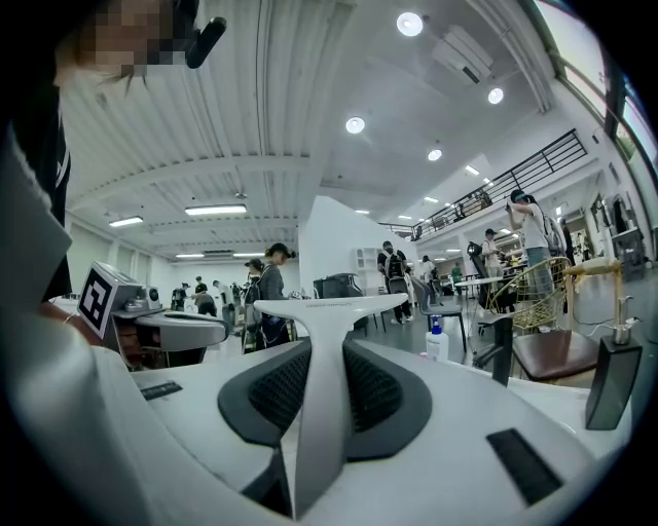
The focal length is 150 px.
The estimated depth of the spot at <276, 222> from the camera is 3577 mm.
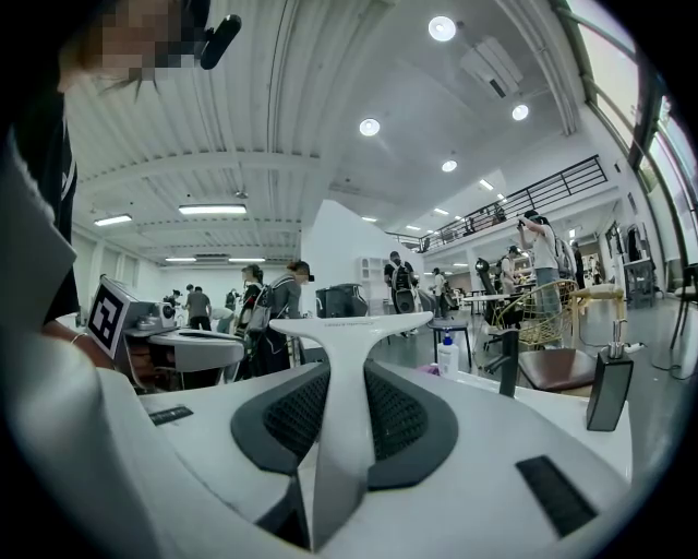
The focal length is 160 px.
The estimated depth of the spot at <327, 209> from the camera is 3822 mm.
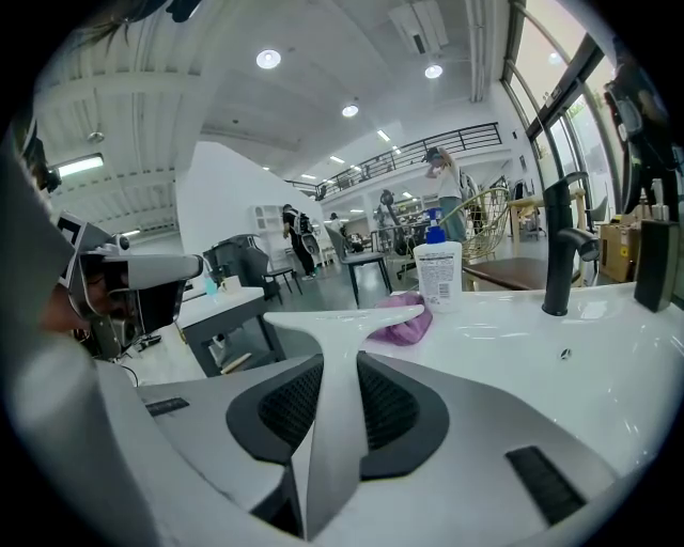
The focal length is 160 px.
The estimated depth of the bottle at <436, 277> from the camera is 230 mm.
